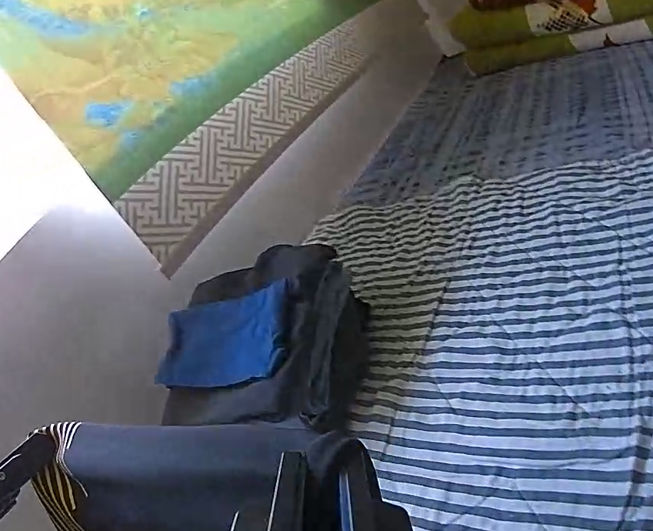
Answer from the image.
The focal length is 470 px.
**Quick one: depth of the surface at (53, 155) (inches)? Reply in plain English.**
That's 25.9 inches.

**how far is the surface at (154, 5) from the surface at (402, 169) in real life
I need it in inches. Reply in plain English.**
It comes to 25.6 inches.

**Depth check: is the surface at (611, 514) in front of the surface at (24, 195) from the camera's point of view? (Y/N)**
Y

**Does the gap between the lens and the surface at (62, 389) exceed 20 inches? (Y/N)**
Y

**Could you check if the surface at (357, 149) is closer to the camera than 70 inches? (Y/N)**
Y

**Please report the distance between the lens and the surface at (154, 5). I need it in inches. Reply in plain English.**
The camera is 30.8 inches from the surface at (154, 5).

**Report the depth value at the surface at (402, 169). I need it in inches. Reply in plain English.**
Depth: 42.4 inches.

